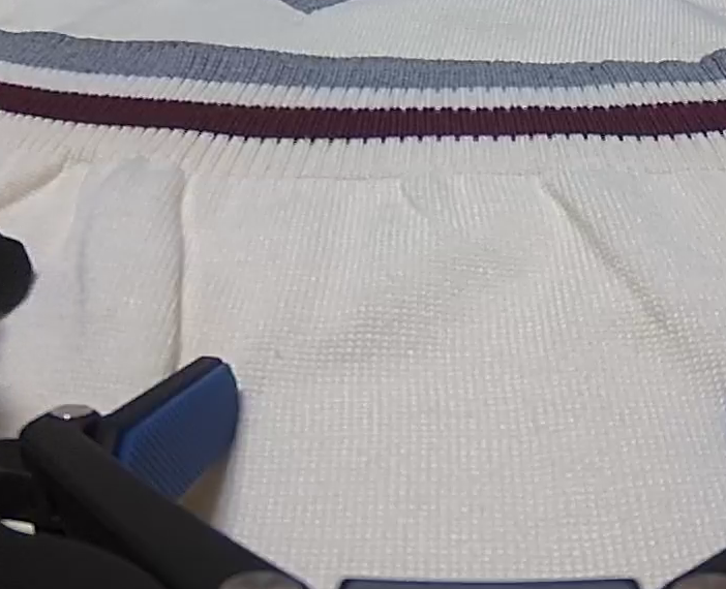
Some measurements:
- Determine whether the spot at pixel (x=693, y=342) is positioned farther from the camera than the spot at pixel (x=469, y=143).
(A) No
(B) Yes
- A
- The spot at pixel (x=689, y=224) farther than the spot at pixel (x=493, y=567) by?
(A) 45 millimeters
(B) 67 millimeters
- A
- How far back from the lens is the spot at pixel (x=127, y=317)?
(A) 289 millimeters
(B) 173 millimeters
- B
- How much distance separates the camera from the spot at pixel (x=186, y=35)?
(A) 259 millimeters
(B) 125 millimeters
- A
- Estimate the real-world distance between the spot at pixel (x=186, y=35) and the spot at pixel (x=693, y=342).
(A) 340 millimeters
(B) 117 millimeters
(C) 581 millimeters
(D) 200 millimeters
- D
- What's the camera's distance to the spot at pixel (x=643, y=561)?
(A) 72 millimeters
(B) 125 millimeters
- B
